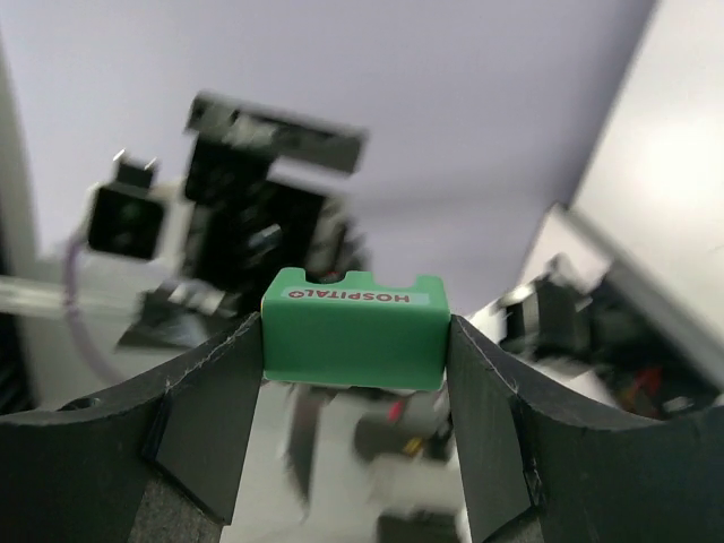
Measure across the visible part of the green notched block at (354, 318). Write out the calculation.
Physical size ≈ 3.9 cm
Edges: (351, 385), (357, 272)
Apparent size = sqrt((357 - 351)^2 + (385 - 272)^2) = 113 px
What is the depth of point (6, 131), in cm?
63.6
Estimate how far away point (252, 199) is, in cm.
24.9
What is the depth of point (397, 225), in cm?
72.1
